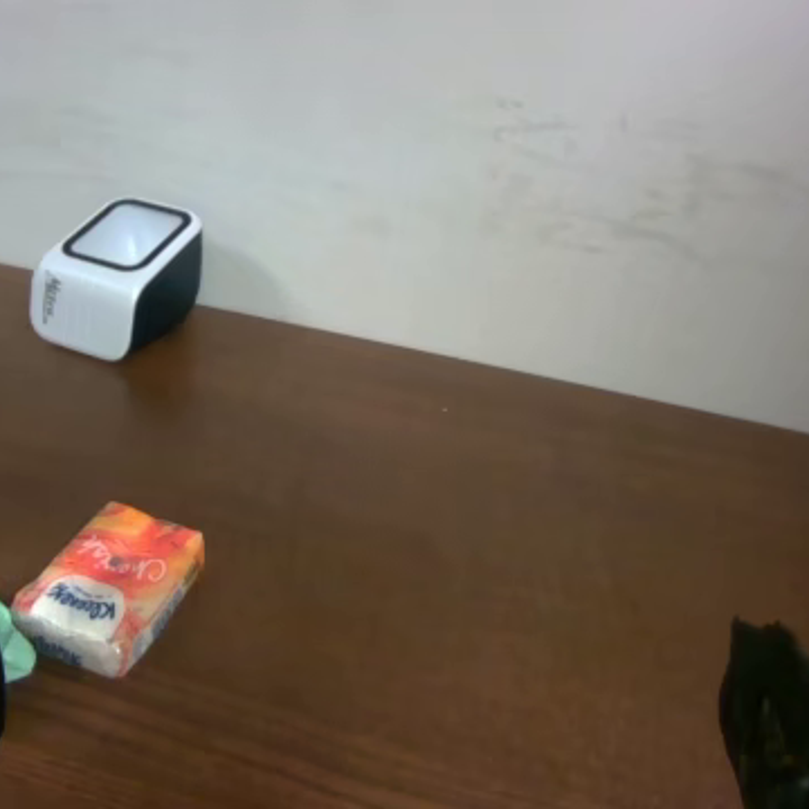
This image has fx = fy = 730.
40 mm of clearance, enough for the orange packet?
no
